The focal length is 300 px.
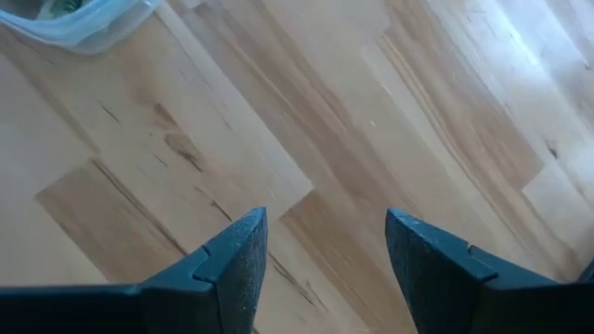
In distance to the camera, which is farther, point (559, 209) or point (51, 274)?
point (559, 209)

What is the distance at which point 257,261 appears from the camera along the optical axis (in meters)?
0.090

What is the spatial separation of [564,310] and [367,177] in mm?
174

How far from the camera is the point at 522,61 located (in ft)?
0.831

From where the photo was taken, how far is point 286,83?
0.683ft

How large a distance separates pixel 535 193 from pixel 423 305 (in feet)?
0.752

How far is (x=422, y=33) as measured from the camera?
0.770 ft

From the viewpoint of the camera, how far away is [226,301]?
0.066 metres

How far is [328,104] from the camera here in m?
0.213

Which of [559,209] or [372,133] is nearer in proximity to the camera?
[372,133]

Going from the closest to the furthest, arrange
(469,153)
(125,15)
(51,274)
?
(51,274)
(125,15)
(469,153)

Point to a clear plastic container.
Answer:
(88,26)

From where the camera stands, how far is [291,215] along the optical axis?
0.660ft

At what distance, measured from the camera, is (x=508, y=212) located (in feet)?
0.782

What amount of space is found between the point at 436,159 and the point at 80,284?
0.251 meters

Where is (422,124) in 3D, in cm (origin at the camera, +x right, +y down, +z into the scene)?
(9.1, -3.2, 22.8)

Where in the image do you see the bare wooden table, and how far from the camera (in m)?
[390,121], 0.223 m

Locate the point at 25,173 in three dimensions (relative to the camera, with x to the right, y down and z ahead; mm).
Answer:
(-158, 4, 170)

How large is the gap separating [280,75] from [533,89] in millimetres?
215
